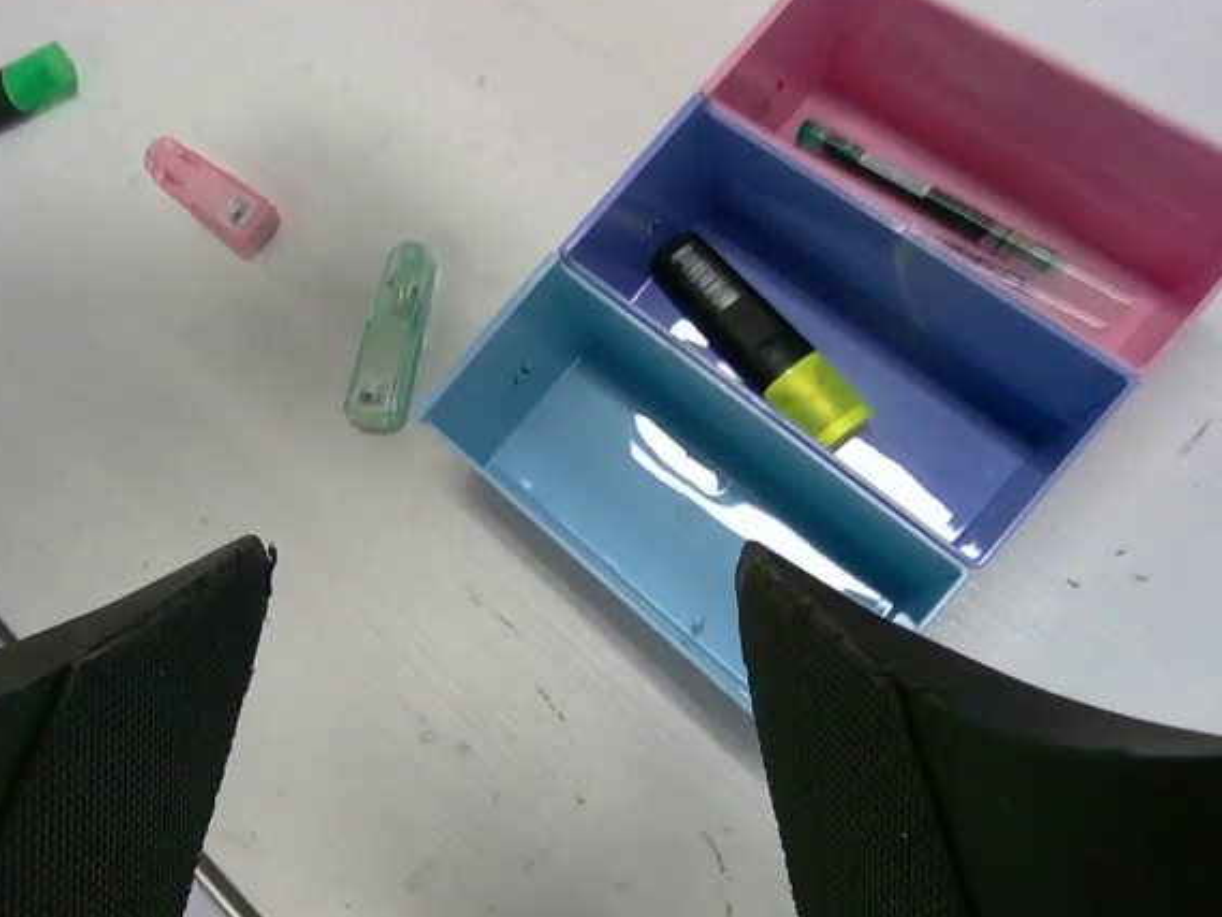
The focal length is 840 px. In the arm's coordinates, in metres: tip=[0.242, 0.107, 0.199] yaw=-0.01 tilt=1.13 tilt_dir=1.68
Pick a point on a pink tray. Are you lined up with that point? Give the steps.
Pink tray: pixel (937, 93)
Spot straight below the gripper: (623, 611)
Error right in the picture: about 0.122 m
Error up in the picture: about 0.190 m
Picture right, in the arm's axes = (cos(yaw), sin(yaw)) = (cos(-0.01), sin(-0.01)) = (1.000, -0.010)
Picture up, in the arm's axes = (-sin(yaw), cos(yaw)) = (0.010, 1.000)
Move = error right * picture right + error up * picture up = 0.122 * (1.000, -0.010) + 0.190 * (0.010, 1.000) = (0.124, 0.189) m
Goal = tip + move = (0.242, 0.107) + (0.124, 0.189) = (0.366, 0.296) m
Distance to move = sqrt(0.124^2 + 0.189^2) = 0.226 m
Lined up (within 0.02 m)? 0.226 >= 0.02, so no
